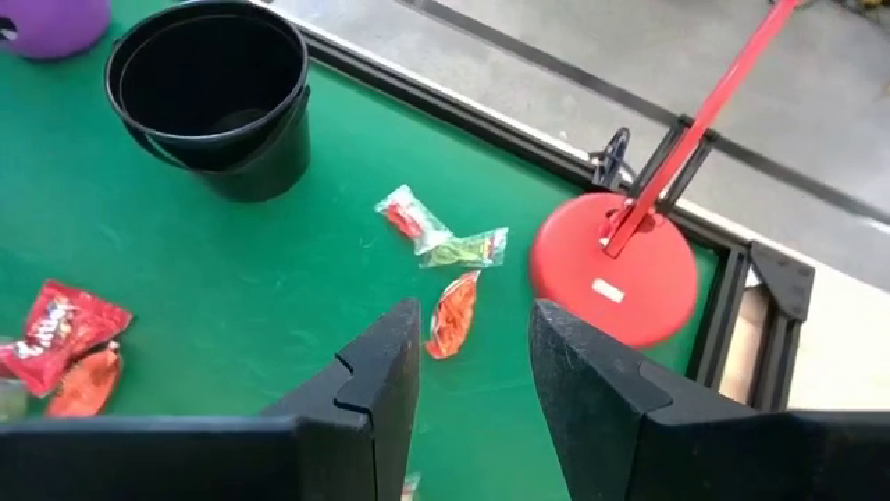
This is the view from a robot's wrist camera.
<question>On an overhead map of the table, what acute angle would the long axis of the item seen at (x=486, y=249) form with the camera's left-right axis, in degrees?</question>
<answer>approx. 3°</answer>
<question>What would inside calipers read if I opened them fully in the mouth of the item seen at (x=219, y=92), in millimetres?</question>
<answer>approx. 138 mm</answer>
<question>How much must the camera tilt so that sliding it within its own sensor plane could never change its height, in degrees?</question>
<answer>approx. 25°</answer>
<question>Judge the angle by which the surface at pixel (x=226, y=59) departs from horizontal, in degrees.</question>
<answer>approx. 83°</answer>
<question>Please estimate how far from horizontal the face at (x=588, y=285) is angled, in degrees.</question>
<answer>approx. 5°</answer>
